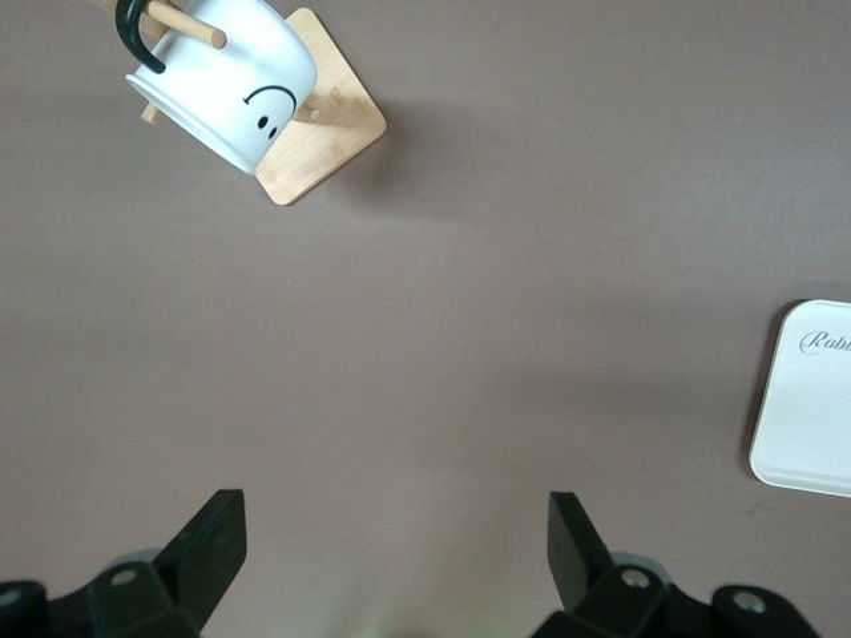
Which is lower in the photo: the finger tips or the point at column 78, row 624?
the point at column 78, row 624
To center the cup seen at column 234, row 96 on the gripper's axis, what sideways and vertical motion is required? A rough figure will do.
left by 0.11m, up by 0.19m
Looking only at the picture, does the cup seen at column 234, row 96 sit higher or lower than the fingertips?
higher
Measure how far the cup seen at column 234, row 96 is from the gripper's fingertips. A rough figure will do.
0.27m
